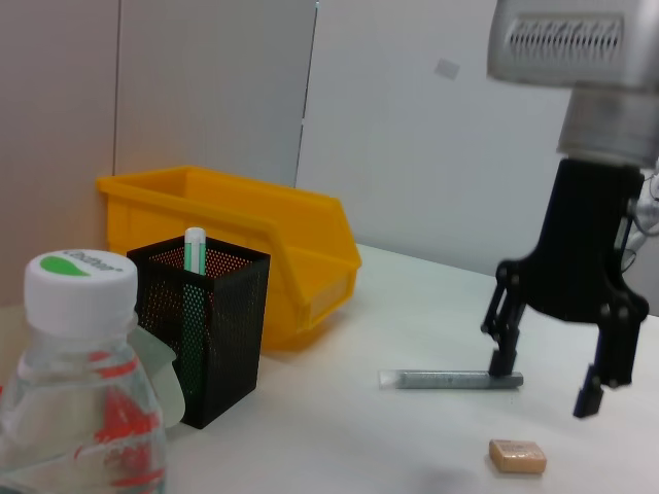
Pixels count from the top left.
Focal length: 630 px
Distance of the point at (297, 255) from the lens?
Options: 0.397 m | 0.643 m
0.643 m
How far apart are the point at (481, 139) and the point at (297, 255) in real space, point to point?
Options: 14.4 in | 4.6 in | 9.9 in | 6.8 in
14.4 in
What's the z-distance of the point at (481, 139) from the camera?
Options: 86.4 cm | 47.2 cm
86.4 cm
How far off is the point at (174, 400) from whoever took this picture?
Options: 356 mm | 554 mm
356 mm
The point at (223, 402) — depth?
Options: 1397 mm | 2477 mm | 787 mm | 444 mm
444 mm
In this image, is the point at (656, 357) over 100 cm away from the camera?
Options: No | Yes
No
